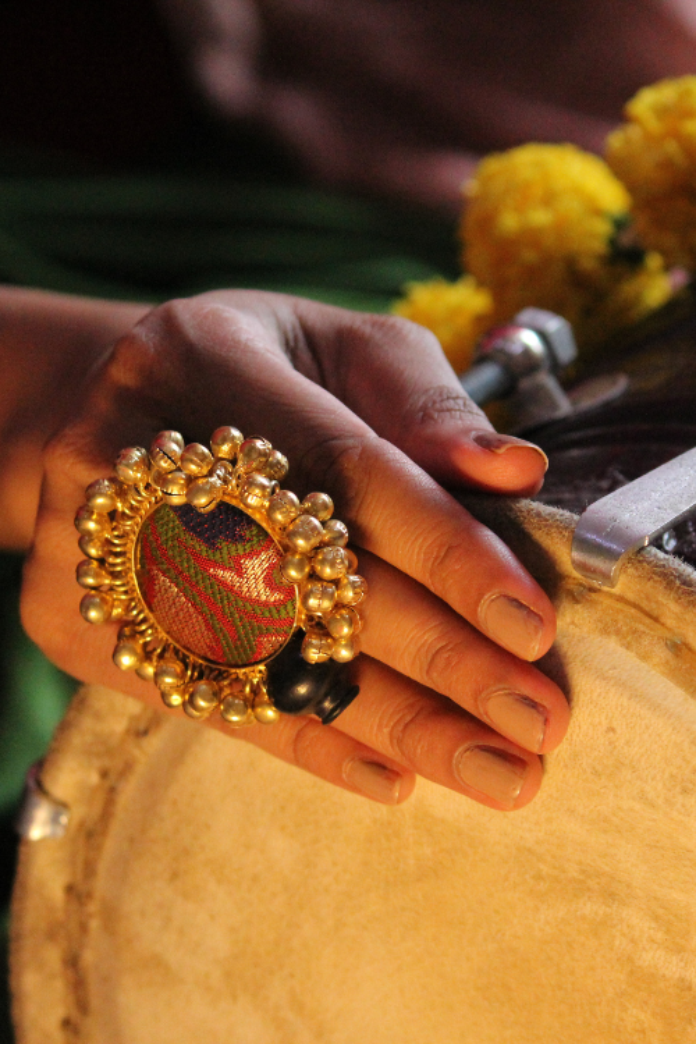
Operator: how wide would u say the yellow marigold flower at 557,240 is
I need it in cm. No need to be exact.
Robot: Roughly 5 centimeters.
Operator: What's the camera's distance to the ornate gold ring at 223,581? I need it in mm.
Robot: Roughly 209 millimeters.
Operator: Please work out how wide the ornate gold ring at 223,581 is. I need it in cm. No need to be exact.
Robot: Roughly 5 centimeters.
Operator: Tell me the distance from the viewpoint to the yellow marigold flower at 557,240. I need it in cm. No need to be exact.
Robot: Roughly 38 centimeters.
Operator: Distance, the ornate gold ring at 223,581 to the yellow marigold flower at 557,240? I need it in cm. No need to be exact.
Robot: Roughly 20 centimeters.
